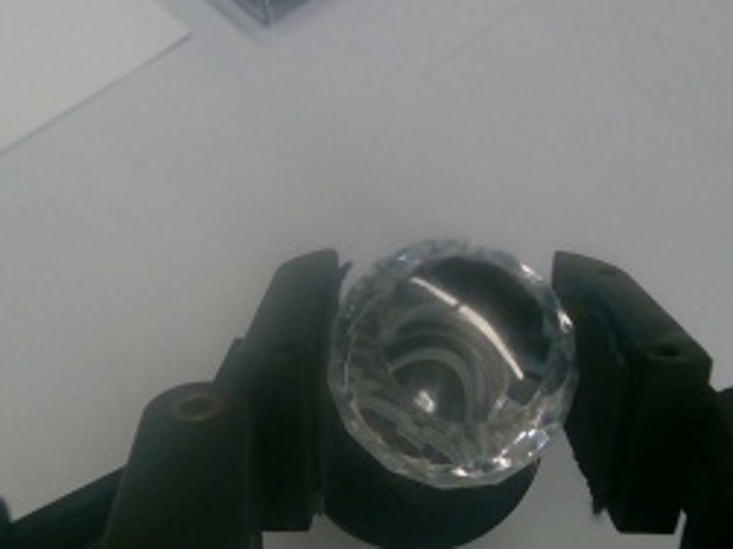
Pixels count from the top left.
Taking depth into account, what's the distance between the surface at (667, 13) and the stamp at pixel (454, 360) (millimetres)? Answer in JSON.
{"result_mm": 208}
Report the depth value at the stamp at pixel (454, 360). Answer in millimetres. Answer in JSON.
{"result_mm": 90}
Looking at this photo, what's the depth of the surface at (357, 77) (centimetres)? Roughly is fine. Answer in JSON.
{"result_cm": 21}
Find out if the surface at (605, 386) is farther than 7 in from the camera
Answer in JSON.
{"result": false}
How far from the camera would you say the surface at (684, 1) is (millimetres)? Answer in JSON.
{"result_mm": 237}
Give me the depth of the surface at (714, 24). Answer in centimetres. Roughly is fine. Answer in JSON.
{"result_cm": 23}
